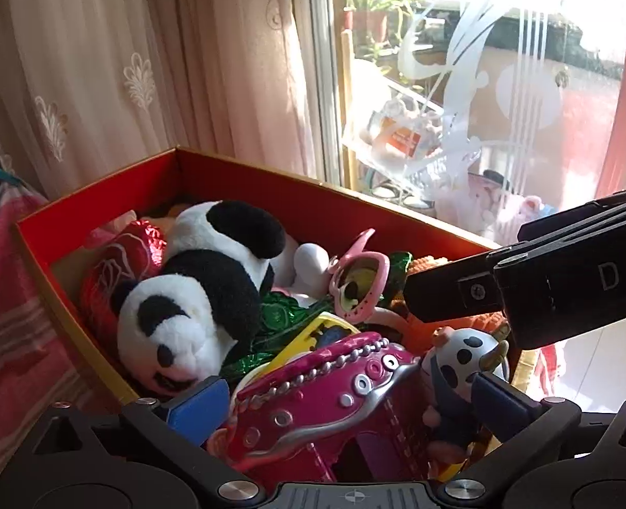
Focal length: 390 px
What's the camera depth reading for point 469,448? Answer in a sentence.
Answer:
Measured from the camera, point 469,448 is 17.8 centimetres away.
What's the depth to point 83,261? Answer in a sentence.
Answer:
From the lens, point 83,261 is about 41.4 centimetres away.
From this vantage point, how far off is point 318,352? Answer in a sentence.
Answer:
The distance from the camera to point 318,352 comes out to 19.1 centimetres.
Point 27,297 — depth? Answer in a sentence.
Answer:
From the lens, point 27,297 is about 50.9 centimetres away.
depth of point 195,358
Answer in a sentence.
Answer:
The picture puts point 195,358 at a depth of 19.7 centimetres.
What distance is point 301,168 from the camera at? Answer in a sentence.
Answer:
Point 301,168 lies at roughly 76.7 centimetres from the camera.
